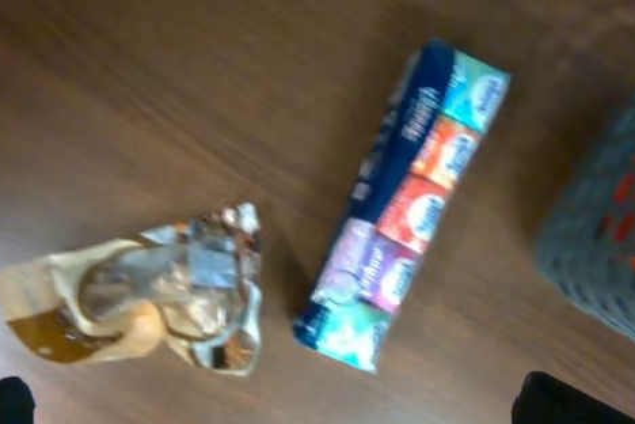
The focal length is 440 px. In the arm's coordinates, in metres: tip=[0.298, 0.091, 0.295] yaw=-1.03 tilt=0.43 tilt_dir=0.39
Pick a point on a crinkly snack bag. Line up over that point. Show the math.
Crinkly snack bag: at (448, 94)
Spot straight below the gripper: (270, 270)
Offset right in the image ≈ 0.139 m
Offset up in the image ≈ 0.144 m
Image right, in the arm's axes = (cos(yaw), sin(yaw)) = (cos(-1.03), sin(-1.03)) = (0.515, -0.857)
Image up, in the arm's axes = (-sin(yaw), cos(yaw)) = (0.857, 0.515)
Move = offset right · image right + offset up · image up = 0.139 · (0.515, -0.857) + 0.144 · (0.857, 0.515) = (0.195, -0.045) m
Target = tip + move = (0.298, 0.091) + (0.195, -0.045) = (0.493, 0.046) m
Distance to move = √(0.195² + (-0.045)²) = 0.200 m
Lined up before moving (within 0.02 m)? 0.200 ≥ 0.02, so no
